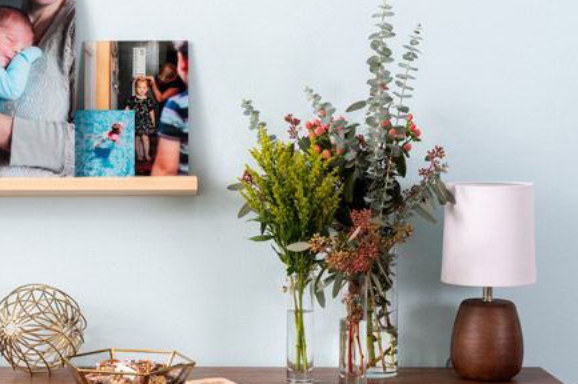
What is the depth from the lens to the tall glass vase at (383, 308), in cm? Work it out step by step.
Edges: (394, 251), (395, 375)
Physical size across the line of sight: about 28.4 cm
Size in pixels = sqrt((395 - 394)^2 + (375 - 251)^2) = 124 px
Focal length: about 820 px
Depth = focal length * physical size / size in pixels = 820 * 28.4 / 124 = 187.8 cm
